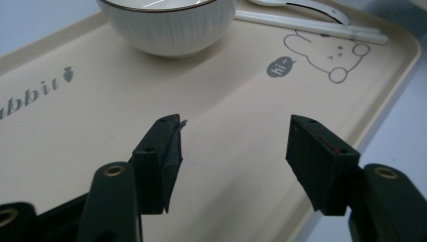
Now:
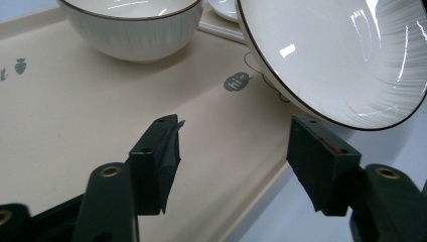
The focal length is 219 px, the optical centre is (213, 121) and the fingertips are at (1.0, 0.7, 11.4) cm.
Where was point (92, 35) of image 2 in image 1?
[134, 34]
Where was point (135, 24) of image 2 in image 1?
[177, 15]
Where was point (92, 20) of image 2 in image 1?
[134, 17]
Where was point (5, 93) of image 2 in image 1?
[58, 101]
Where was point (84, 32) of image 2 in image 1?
[126, 32]
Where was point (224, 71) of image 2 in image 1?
[264, 57]
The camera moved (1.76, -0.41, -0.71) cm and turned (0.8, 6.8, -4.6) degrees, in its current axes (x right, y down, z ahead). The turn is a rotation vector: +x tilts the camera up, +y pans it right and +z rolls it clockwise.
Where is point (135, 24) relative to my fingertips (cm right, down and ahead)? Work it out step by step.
Same point in image 1: (177, 15)
Lens distortion: small
With the camera's turn undone = (177, 15) rotated by (-0.8, -6.8, 4.6) degrees = (159, 13)
Parallax in x = 159 − 135 = 24 px
Pixels from centre = 159 − 213 = -54 px
Depth = (focal length × move right − pixels from centre × move ahead) / parallax = (219 × 1.76 − (-54) × (-0.71)) / 24 = (385.44 − 38.34) / 24 = 347.1 / 24 = 14.5 cm
Right of the camera = (x − centre x) × depth / focal length = (135 − 213) × 14.5 / 219 = -5.2 cm
Down from the camera = (y − centre y) × depth / focal length = (24 − 121) × 14.5 / 219 = -6.4 cm
From the fingertips = (right, down, depth) − fingertips = (-5.2, -6.4, 14.5) − (1.0, 0.7, 11.4) = (-6.2, -7.1, 3.1) cm
Between the fingers? no
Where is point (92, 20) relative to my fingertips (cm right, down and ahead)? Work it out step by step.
Same point in image 1: (134, 17)
Lens distortion: small
With the camera's turn undone = (134, 17) rotated by (-0.8, -6.8, 4.6) degrees = (113, 8)
Parallax in x = 113 − 92 = 21 px
Pixels from centre = 113 − 213 = -100 px
Depth = (focal length × move right − pixels from centre × move ahead) / parallax = (219 × 1.76 − (-100) × (-0.71)) / 21 = (385.44 − 71) / 21 = 314.44 / 21 = 15.0 cm
Right of the camera = (x − centre x) × depth / focal length = (92 − 213) × 15.0 / 219 = -8.3 cm
Down from the camera = (y − centre y) × depth / focal length = (20 − 121) × 15.0 / 219 = -6.9 cm
From the fingertips = (right, down, depth) − fingertips = (-8.3, -6.9, 15.0) − (1.0, 0.7, 11.4) = (-9.3, -7.6, 3.6) cm
Between the fingers? no
